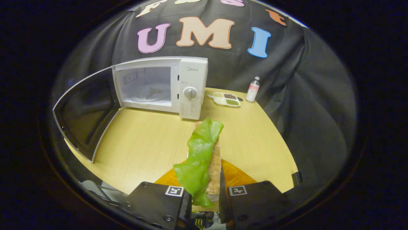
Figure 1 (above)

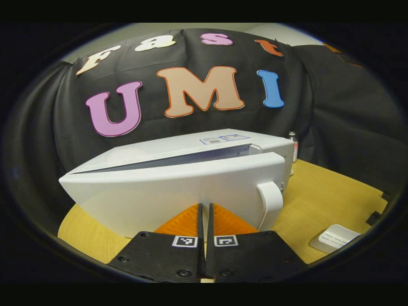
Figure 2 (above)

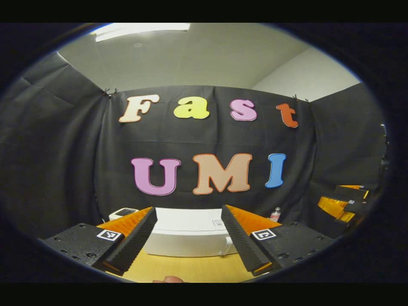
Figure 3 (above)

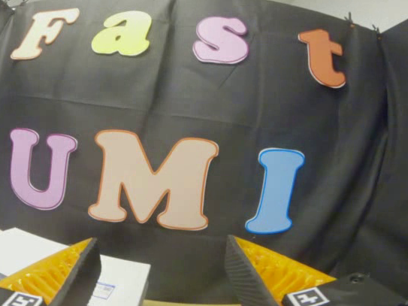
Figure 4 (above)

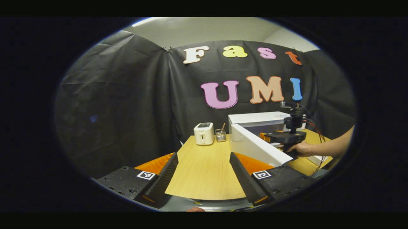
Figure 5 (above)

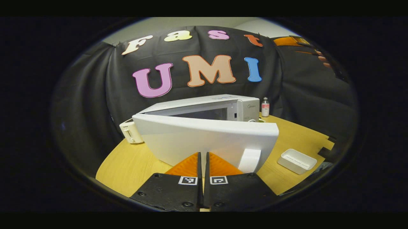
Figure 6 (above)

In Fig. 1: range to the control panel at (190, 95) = 32.7 centimeters
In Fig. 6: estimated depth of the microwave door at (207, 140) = 14.2 centimeters
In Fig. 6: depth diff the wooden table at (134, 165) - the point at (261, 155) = 18.3 centimeters
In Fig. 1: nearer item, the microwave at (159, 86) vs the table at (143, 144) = the table
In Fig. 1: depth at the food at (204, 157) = 9.2 centimeters
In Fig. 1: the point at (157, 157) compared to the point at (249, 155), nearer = the point at (157, 157)
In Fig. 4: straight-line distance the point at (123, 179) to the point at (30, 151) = 35.2 centimeters
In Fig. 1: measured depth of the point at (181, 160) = 26.2 centimeters
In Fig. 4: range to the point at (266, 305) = 8.0 centimeters
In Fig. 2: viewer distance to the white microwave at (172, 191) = 13.3 centimeters
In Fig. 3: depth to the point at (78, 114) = 52.5 centimeters
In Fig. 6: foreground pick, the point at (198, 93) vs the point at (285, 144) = the point at (285, 144)
